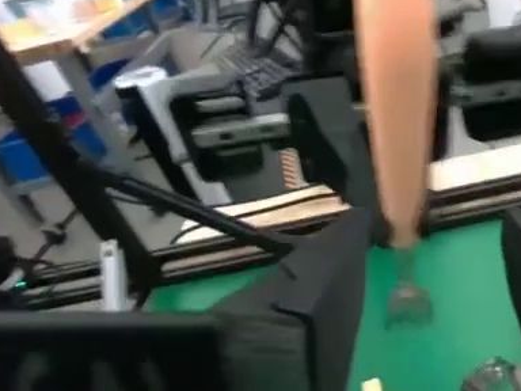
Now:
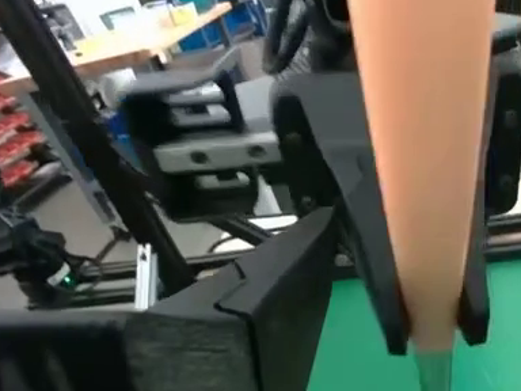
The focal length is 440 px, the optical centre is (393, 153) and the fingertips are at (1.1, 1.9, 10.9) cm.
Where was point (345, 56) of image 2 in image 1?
[328, 58]
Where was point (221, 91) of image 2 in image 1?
[239, 87]
